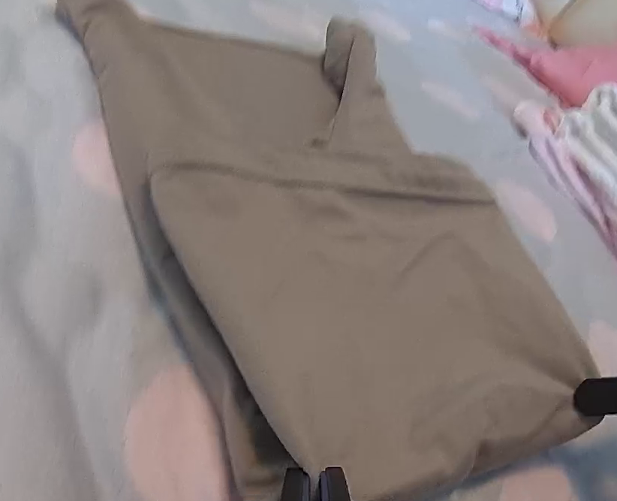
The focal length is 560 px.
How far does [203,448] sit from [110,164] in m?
0.143

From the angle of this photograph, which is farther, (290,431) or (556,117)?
(556,117)

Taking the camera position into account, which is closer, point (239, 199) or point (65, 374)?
point (65, 374)

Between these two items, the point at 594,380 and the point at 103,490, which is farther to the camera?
the point at 594,380

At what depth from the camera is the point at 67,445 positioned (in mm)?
163

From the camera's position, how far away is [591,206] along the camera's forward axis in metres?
0.521

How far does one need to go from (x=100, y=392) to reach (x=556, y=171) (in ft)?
1.639

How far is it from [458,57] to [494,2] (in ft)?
1.760

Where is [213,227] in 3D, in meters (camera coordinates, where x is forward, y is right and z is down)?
(0.227, -0.038, -0.010)

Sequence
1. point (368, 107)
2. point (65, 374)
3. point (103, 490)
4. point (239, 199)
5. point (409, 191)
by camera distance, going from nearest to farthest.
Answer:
1. point (103, 490)
2. point (65, 374)
3. point (239, 199)
4. point (409, 191)
5. point (368, 107)

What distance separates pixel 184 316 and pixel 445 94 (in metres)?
0.415

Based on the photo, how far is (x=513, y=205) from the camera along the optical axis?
0.439 metres

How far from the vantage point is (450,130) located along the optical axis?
1.573 feet

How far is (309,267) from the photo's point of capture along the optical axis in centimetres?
23.0

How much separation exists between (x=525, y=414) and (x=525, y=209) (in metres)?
0.253

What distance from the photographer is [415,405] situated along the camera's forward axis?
0.203 meters

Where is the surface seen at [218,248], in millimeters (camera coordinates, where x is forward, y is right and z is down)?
(219, -35, -1)

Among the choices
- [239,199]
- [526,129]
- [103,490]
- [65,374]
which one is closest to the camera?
[103,490]

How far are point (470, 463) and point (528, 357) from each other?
0.079m

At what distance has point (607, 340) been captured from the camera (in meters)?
0.385

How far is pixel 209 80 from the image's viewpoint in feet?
1.115

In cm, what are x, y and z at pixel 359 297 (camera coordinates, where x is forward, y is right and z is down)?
(23.1, 2.1, 1.9)

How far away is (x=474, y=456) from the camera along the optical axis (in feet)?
0.665
